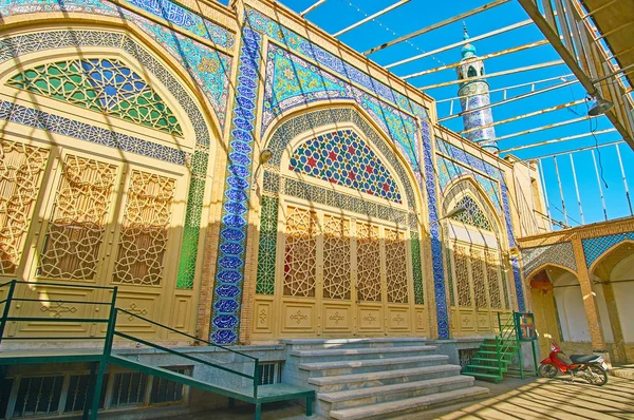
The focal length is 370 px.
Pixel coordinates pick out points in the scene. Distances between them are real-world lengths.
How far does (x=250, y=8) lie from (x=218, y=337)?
557cm

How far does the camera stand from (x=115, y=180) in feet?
15.9

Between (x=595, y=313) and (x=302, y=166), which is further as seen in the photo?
(x=595, y=313)

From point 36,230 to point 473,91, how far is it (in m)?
19.4

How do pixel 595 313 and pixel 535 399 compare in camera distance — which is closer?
pixel 535 399

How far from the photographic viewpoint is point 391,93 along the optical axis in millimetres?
9219

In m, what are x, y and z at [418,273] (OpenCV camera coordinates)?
(2.25, 1.41, 8.27)

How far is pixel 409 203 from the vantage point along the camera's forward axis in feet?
28.8

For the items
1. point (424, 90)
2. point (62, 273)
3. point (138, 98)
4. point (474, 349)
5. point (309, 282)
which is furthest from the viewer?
point (424, 90)

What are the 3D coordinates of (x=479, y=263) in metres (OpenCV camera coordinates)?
(4.42, 1.45, 10.20)

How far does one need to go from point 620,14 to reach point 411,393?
5.33 meters

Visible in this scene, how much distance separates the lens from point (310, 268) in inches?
255

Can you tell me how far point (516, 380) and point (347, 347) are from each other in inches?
167

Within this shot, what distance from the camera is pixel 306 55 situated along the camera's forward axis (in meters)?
7.46

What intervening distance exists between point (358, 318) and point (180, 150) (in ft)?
13.9

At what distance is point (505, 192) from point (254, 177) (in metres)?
9.52

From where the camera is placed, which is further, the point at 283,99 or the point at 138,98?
the point at 283,99

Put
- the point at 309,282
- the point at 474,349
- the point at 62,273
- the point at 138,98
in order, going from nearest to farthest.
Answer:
the point at 62,273, the point at 138,98, the point at 309,282, the point at 474,349

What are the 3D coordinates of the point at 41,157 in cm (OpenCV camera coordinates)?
(-326, -62, 443)

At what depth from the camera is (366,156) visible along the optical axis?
323 inches

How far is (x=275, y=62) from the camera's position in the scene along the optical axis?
269 inches

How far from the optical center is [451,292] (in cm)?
895

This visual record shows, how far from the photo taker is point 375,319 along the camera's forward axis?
7152mm
